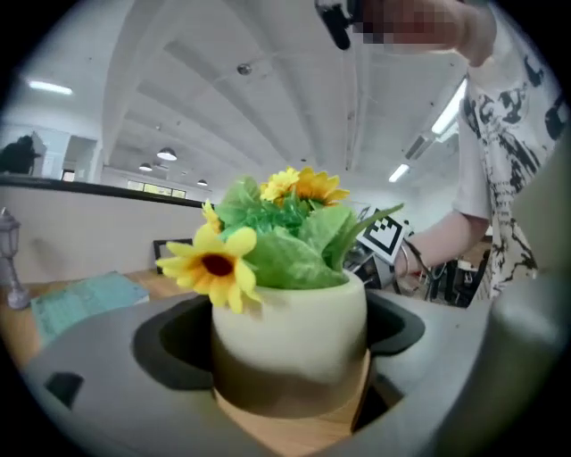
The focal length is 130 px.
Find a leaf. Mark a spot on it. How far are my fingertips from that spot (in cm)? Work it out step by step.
Where the fingertips would meet: at (295, 288), depth ~ 11.0 cm
Leaf: at (324, 222), depth ~ 7.5 cm
Ahead = object depth - fingertip depth = 7.5 - 11.0 = -3.5 cm
Right of the fingertips ~ 1.4 cm
Down from the fingertips ~ -5.6 cm
Distance = sqrt(ahead**2 + right**2 + down**2) = sqrt((-3.5)**2 + 1.4**2 + (-5.6)**2) = 6.8 cm
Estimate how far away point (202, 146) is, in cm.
402.1
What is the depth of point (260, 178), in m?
6.02
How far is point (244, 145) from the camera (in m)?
4.29
